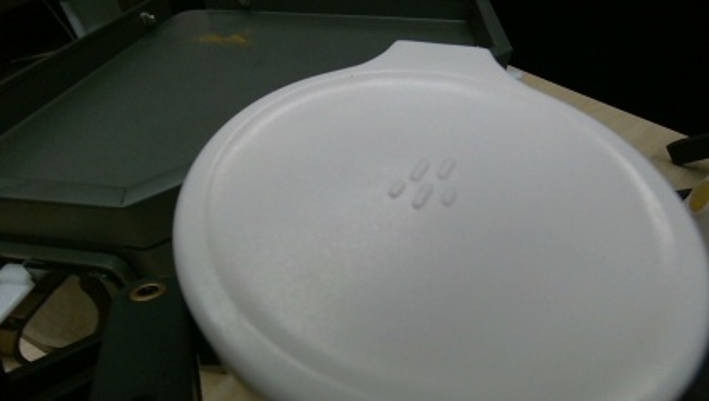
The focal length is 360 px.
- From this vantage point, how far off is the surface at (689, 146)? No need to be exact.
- 30 centimeters
